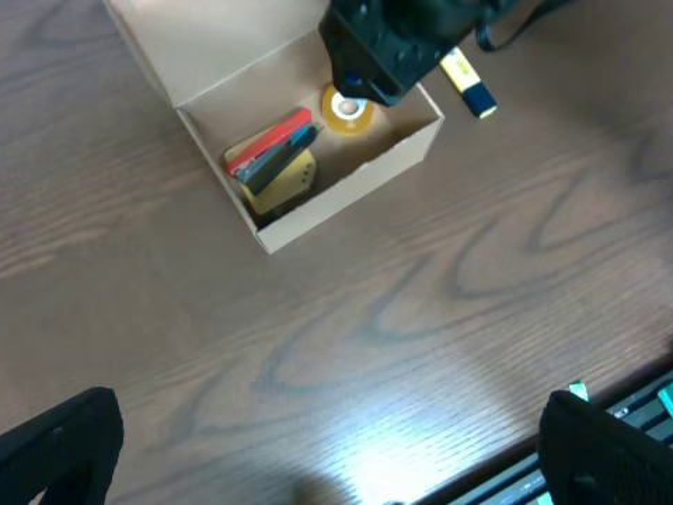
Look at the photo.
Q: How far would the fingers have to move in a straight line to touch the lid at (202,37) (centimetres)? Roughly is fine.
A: The fingertips are 41 centimetres from the lid at (202,37).
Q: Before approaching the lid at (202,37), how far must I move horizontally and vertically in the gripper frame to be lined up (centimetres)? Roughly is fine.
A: The in-plane displacement from the gripper axis to the lid at (202,37) amounts to 11 centimetres to the left and 7 centimetres up.
